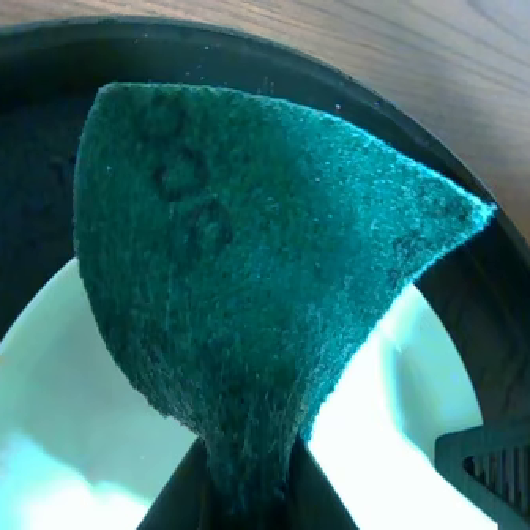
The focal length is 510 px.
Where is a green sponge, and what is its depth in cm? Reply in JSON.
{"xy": [264, 223], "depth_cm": 7.8}
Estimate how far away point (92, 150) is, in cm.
8.8
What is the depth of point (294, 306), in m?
0.077
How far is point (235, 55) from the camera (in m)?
0.194
